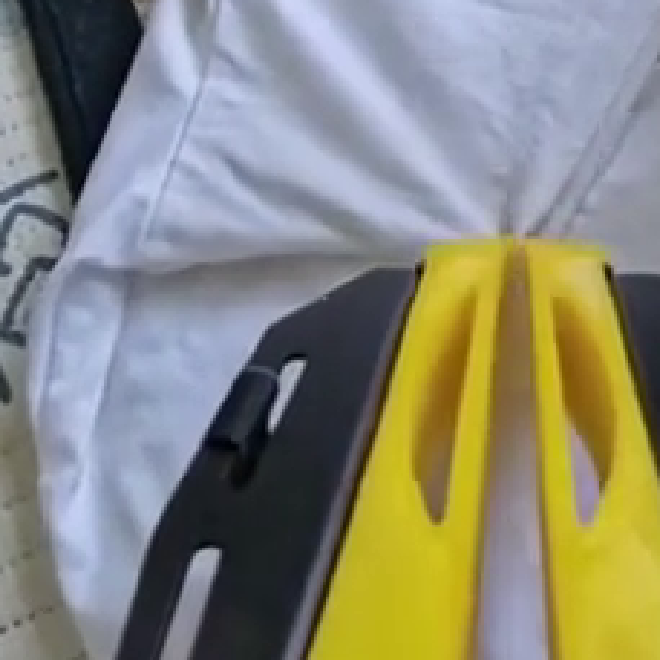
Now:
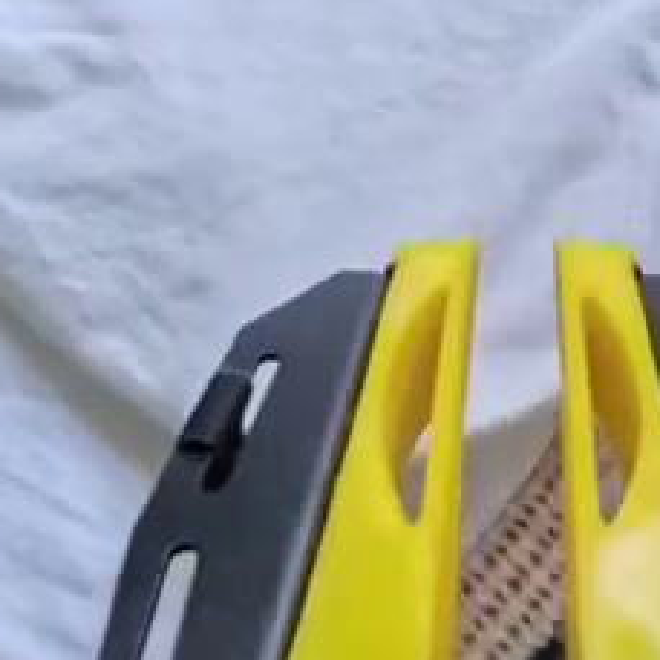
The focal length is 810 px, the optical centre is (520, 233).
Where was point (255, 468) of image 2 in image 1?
on the gripper
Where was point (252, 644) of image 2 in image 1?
on the gripper
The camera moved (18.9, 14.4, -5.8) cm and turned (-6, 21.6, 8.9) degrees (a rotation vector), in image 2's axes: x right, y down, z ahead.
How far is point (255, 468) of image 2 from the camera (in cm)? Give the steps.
In image 1: it moves with the camera, so can't triangulate
Estimated depth ≈ 8.3 cm
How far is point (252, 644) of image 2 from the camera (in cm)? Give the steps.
In image 1: it moves with the camera, so can't triangulate
Estimated depth ≈ 6.6 cm
